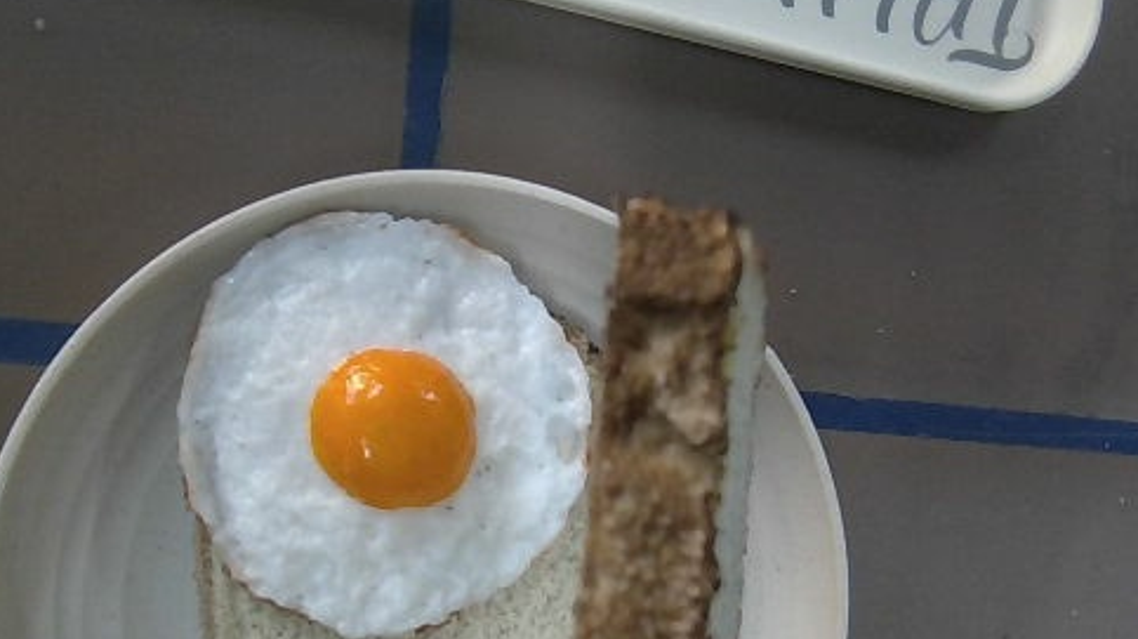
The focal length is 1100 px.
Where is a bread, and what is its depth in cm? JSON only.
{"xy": [682, 354], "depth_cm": 12.8}
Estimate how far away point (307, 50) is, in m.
0.26
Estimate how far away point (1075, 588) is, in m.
0.33
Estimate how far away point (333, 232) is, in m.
0.24
